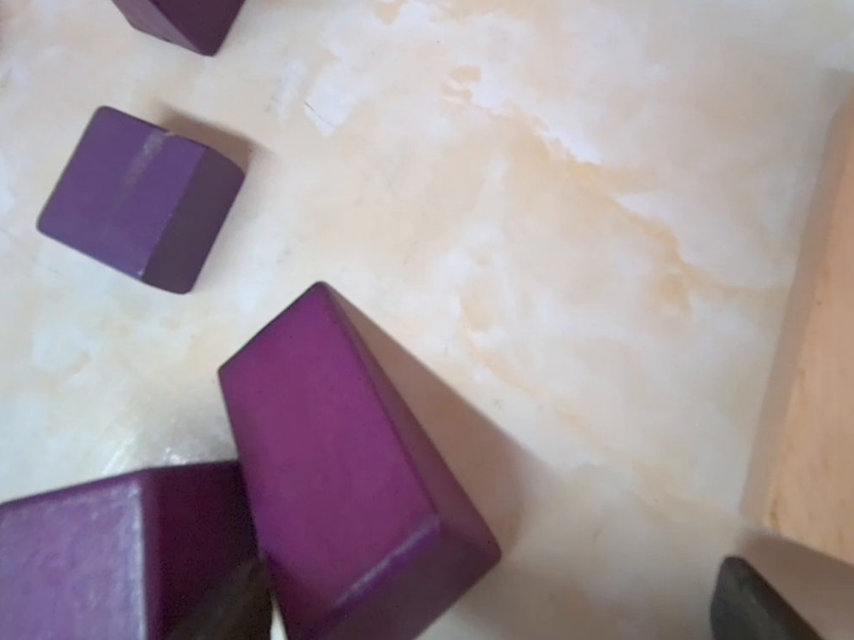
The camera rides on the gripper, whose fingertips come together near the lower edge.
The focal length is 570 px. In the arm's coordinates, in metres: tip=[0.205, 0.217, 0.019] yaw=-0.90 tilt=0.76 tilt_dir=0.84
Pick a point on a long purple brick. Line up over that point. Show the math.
Long purple brick: at (345, 475)
Spot straight below the gripper: (496, 582)
Offset right in the picture ~ -0.022 m
Offset up in the picture ~ 0.017 m
Picture right, in the arm's axes = (cos(yaw), sin(yaw)) = (cos(-0.90), sin(-0.90)) = (0.622, -0.783)
Picture up, in the arm's axes = (-sin(yaw), cos(yaw)) = (0.783, 0.622)
Move = offset right * picture right + offset up * picture up = -0.022 * (0.622, -0.783) + 0.017 * (0.783, 0.622) = (0.000, 0.028) m
New position = tip + move = (0.205, 0.217) + (0.000, 0.028) = (0.205, 0.245) m
Distance to move = sqrt(0.000**2 + 0.028**2) = 0.028 m
Lined up before moving (within 0.02 m)? 0.028 >= 0.02, so no
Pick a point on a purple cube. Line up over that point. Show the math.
Purple cube: at (78, 580)
Spot straight below the gripper: (496, 582)
Offset right in the picture ~ -0.060 m
Offset up in the picture ~ 0.003 m
Picture right, in the arm's axes = (cos(yaw), sin(yaw)) = (cos(-0.90), sin(-0.90)) = (0.622, -0.783)
Picture up, in the arm's axes = (-sin(yaw), cos(yaw)) = (0.783, 0.622)
Move = offset right * picture right + offset up * picture up = -0.060 * (0.622, -0.783) + 0.003 * (0.783, 0.622) = (-0.035, 0.049) m
New position = tip + move = (0.205, 0.217) + (-0.035, 0.049) = (0.170, 0.266) m
Distance to move = sqrt((-0.035)**2 + 0.049**2) = 0.060 m
Lined up before moving (within 0.02 m)? 0.060 >= 0.02, so no
